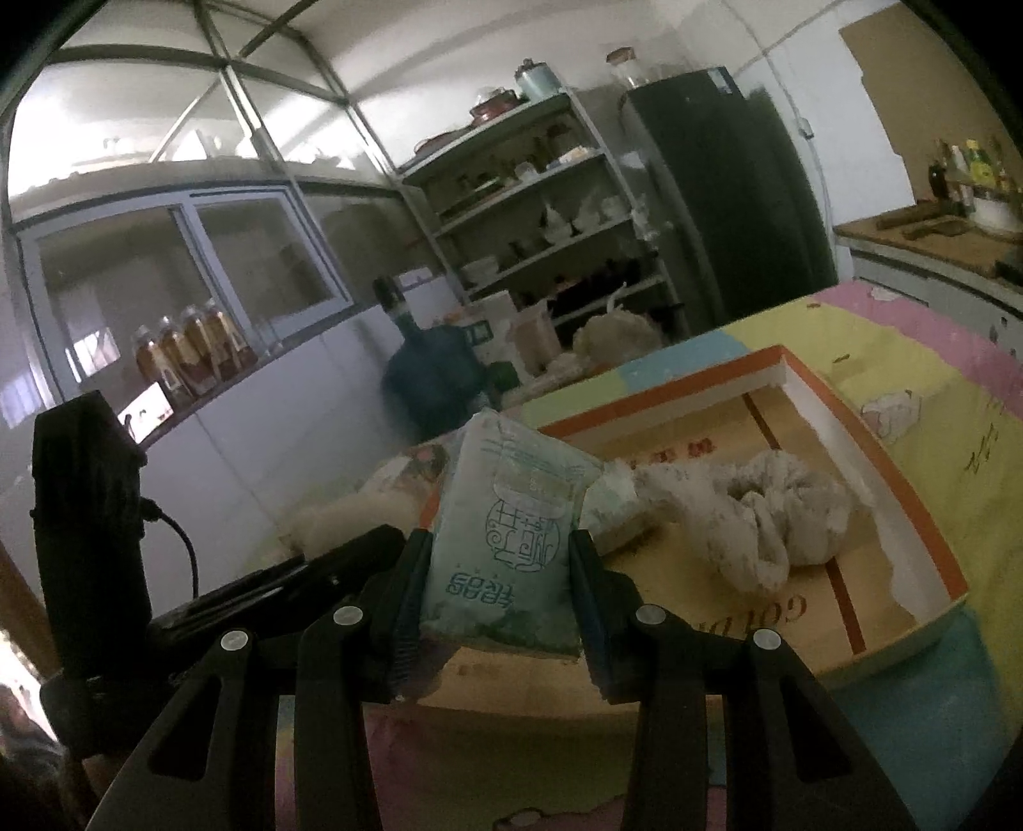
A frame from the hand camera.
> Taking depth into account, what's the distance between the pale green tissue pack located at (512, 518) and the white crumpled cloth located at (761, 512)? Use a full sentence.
Measured point to point, the pale green tissue pack located at (512, 518) and the white crumpled cloth located at (761, 512) are 10.5cm apart.
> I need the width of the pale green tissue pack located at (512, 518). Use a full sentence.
The breadth of the pale green tissue pack located at (512, 518) is about 3.9cm.
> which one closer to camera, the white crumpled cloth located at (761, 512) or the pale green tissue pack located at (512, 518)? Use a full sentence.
Looking at the white crumpled cloth located at (761, 512) and the pale green tissue pack located at (512, 518), what sits nearer the lens is the pale green tissue pack.
